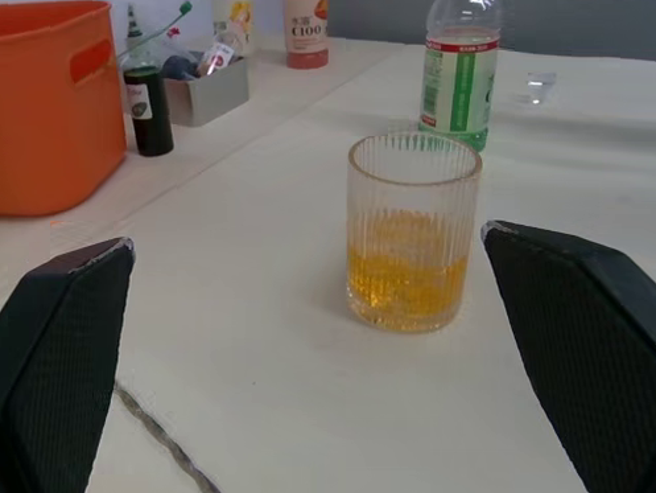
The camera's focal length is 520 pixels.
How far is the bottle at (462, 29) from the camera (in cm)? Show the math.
Real size ≈ 5.8 cm
Endpoints: (427, 27), (498, 33)
Size in the image = sqrt((498 - 427)^2 + (33 - 27)^2) = 71 px
Distance = focal length * real size / size in the image = 520 * 5.8 / 71 = 42.5 cm
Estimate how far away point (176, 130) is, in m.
0.582
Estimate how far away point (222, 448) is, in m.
0.230
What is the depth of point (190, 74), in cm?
58.8
